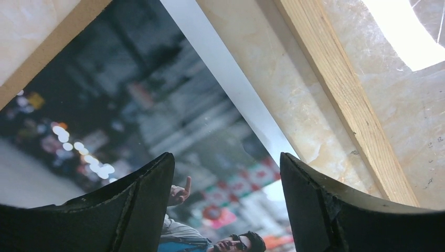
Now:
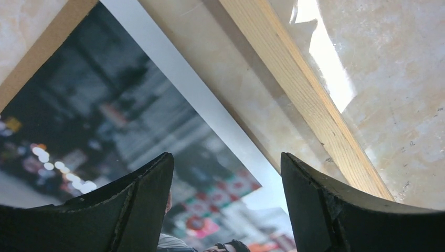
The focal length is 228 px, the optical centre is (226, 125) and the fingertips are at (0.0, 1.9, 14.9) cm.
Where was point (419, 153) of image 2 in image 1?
out of view
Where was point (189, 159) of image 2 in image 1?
[213, 145]
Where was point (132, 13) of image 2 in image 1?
out of view
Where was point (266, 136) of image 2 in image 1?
[293, 125]
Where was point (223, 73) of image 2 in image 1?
[258, 57]
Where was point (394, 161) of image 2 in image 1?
[420, 156]
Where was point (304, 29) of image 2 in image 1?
[349, 13]
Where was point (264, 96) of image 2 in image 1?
[296, 83]
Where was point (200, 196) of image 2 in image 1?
[221, 184]
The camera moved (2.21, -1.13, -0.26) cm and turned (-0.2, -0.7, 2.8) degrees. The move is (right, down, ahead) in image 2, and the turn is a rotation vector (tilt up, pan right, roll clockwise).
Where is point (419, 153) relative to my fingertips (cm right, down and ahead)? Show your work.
Same point in image 1: out of view, so can't triangulate
Depth ≈ 16.5 cm
Right of the camera ≈ 14.2 cm
Down from the camera ≈ 2.0 cm
From the fingertips = (right, down, depth) − fingertips = (14.2, 2.0, 16.5) − (0.0, 1.9, 14.9) = (14.2, 0.1, 1.6) cm
Between the fingers? no
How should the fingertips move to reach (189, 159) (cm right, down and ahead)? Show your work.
Same point in image 1: (213, 145)
Lens distortion: small
With the camera's turn undone = (213, 145) rotated by (0.2, 0.7, -2.8) degrees = (217, 145)
Parallax in x = 217 − 189 = 28 px
Pixels from centre = 217 − 226 = -9 px
Depth = (focal length × move right − pixels from centre × move ahead) ÷ parallax = (228 × 2.21 − (-9) × (-0.26)) ÷ 28 = (503.88 − 2.34) ÷ 28 = 501.54 ÷ 28 = 17.9 cm
Right of the camera = (x − centre x) × depth ÷ focal length = (189 − 226) × 17.9 ÷ 228 = -2.9 cm
Down from the camera = (y − centre y) × depth ÷ focal length = (159 − 125) × 17.9 ÷ 228 = 2.7 cm
From the fingertips = (right, down, depth) − fingertips = (-2.9, 2.7, 17.9) − (0.0, 1.9, 14.9) = (-2.9, 0.8, 3.0) cm
Between the fingers? no
